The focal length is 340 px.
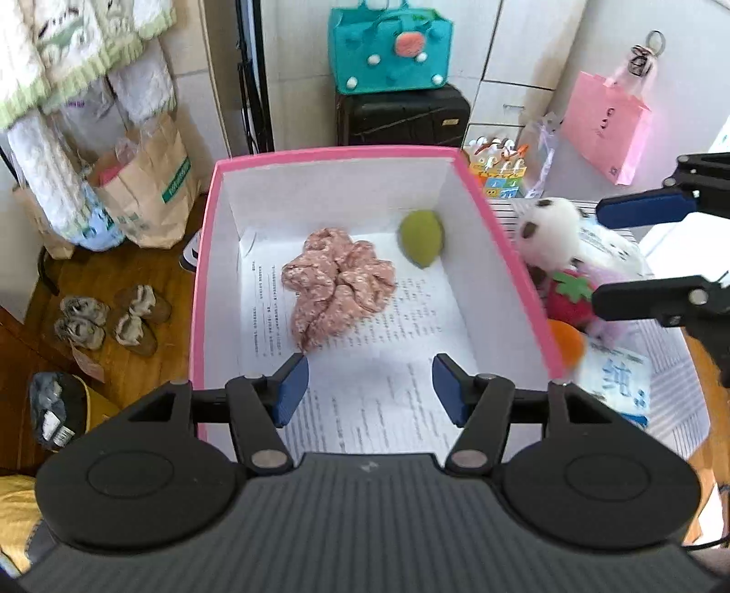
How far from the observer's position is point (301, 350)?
0.888 feet

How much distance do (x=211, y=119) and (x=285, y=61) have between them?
0.364 m

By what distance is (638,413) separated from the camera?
246 millimetres

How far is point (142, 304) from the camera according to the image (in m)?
0.920

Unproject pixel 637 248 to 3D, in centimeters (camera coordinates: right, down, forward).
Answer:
(38.0, -4.6, 36.7)

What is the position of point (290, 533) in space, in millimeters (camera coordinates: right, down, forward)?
(-11, 37, 39)

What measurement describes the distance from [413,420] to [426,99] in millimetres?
799

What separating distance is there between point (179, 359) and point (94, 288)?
50.9 cm

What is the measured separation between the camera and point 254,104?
996 mm

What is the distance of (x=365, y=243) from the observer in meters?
0.306

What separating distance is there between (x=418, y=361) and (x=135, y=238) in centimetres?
96.1

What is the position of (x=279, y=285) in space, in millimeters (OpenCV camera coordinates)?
(-80, 3, 306)

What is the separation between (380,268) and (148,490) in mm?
254

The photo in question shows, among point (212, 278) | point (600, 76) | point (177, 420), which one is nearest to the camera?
point (177, 420)

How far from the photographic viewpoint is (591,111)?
784 millimetres

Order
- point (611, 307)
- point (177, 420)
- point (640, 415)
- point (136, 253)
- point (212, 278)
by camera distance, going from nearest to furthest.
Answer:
point (177, 420), point (611, 307), point (212, 278), point (640, 415), point (136, 253)

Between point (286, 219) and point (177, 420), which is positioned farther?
point (286, 219)

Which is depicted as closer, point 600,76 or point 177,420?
point 177,420

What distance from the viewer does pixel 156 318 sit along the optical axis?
3.053 ft

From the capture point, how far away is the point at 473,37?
31.76 inches

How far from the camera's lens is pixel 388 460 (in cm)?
6.1

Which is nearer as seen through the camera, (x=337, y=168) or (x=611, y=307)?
(x=611, y=307)

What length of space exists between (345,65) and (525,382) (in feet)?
2.491
